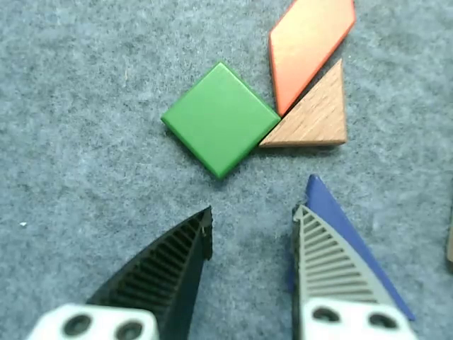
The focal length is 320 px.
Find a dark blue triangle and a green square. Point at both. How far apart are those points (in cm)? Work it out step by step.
Dark blue triangle: at (333, 213), depth ≈ 12.3 cm
Green square: at (220, 117), depth ≈ 12.8 cm
Difference in the image plane ≈ 5.7 cm
Depth difference = 12.8 − 12.3 = 0.5 cm
Straight-line distance = √(difference in the image plane² + depth difference²) = √(5.7² + 0.5²) = 5.7 cm
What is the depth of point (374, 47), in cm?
13.7
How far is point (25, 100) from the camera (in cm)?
14.2
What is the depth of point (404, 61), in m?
0.14
